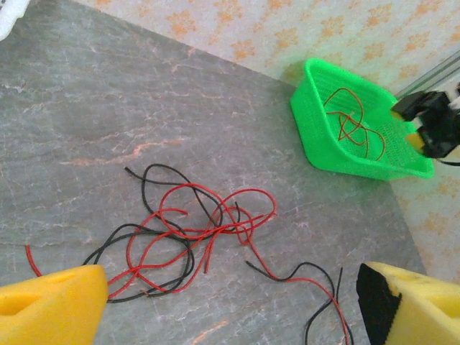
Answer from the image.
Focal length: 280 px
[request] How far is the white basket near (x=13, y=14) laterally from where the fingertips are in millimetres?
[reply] I'd say 222mm to the left.
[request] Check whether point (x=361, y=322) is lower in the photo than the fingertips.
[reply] Yes.
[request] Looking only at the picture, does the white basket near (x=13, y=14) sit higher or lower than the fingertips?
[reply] The white basket near (x=13, y=14) is higher in the picture.
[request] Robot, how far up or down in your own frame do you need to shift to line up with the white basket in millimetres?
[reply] Looks like 93mm up.
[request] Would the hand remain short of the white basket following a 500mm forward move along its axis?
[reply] no
